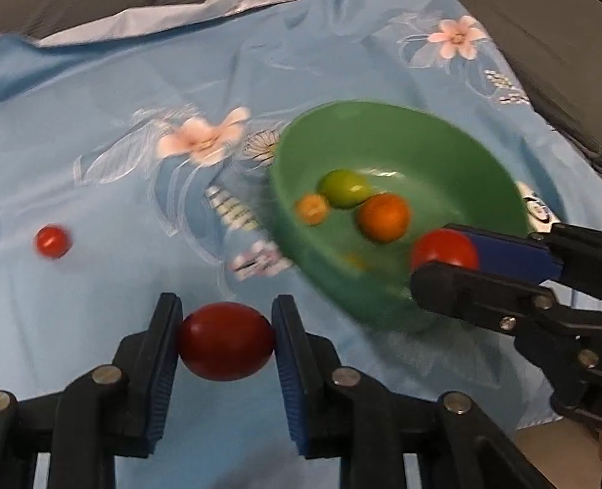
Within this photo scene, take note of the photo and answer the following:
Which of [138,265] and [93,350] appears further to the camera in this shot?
[138,265]

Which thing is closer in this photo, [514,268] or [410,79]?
[514,268]

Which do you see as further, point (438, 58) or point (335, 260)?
point (438, 58)

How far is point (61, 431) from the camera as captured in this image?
0.176 feet

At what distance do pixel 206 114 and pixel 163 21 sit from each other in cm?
24.8

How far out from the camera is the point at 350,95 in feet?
1.519

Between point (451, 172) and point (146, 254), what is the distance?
10.99 inches

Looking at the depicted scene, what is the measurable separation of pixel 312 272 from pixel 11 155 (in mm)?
337

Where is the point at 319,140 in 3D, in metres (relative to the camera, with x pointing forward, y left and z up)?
(0.309, -0.018, 0.087)

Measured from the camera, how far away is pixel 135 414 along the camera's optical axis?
0.068m

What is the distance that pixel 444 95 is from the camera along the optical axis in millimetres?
533

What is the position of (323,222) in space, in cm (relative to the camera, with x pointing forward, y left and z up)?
(31.3, -1.9, 1.8)

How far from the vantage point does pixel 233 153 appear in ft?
1.038

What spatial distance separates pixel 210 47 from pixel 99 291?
16.45 inches

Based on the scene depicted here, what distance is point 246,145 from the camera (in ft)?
1.181

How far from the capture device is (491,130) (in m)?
0.484

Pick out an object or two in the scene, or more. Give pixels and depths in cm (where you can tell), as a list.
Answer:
- blue floral cloth [18, 155]: 30.2 cm
- dark red oval tomato [226, 344]: 10.1 cm
- grey sofa [595, 16]
- bowl [291, 155]: 28.0 cm
- small red tomato [53, 242]: 24.3 cm

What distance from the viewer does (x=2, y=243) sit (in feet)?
0.791
